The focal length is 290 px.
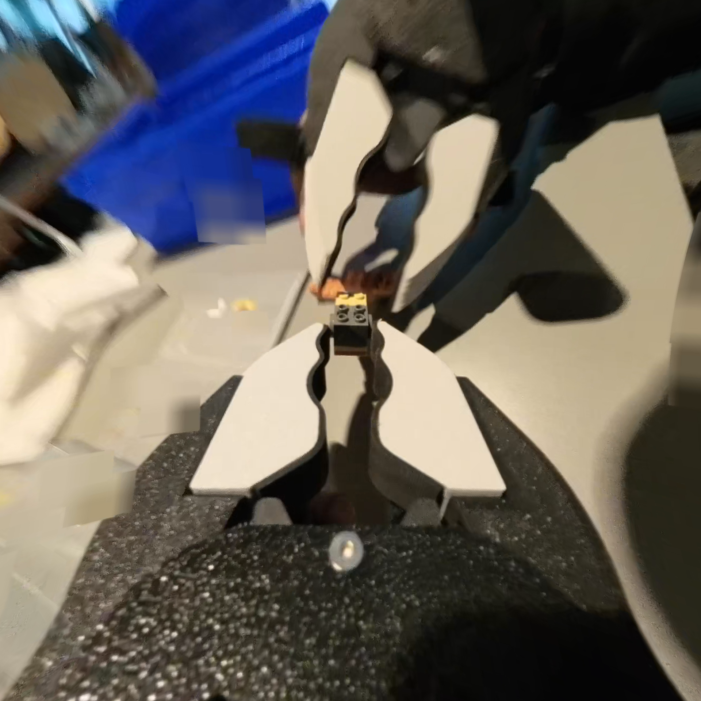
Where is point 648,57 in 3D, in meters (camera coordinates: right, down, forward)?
(0.192, -0.188, 0.189)

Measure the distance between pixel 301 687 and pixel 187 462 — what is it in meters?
0.047

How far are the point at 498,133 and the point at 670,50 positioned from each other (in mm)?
174

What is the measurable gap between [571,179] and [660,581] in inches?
9.11

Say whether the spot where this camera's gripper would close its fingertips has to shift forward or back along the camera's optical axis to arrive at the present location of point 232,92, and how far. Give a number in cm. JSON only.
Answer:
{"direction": "forward", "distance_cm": 24.6}

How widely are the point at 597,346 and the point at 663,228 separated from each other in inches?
3.43

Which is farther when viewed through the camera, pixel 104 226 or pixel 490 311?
pixel 104 226

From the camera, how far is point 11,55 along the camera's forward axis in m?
1.637

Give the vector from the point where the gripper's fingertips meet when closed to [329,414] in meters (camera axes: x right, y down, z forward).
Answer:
(-0.012, 0.050, 0.040)

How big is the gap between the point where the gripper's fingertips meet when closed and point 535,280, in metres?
0.123

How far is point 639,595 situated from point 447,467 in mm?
108

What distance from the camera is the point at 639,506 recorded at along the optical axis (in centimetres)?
11.6

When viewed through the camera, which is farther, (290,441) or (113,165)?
(113,165)

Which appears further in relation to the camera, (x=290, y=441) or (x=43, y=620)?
(x=43, y=620)

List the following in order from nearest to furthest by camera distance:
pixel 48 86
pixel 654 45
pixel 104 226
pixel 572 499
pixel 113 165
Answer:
pixel 572 499 → pixel 654 45 → pixel 113 165 → pixel 104 226 → pixel 48 86

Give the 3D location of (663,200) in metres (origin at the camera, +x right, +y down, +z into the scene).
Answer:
(0.186, -0.089, 0.175)

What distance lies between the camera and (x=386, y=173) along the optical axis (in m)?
0.174

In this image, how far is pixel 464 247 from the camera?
0.211 m

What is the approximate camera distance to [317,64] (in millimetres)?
125

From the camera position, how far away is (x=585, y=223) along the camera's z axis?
0.186 meters

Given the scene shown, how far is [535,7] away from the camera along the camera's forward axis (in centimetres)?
12.0

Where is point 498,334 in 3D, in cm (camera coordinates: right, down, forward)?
(8.6, -0.9, 17.0)

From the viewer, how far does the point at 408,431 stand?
7.5 cm

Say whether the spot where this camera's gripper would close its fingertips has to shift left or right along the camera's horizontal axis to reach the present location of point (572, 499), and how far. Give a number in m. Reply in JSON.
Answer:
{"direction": "right", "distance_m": 0.047}

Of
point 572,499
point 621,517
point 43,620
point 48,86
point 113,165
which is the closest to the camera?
point 572,499

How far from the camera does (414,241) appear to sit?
5.52 inches

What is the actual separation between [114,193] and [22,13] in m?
7.320
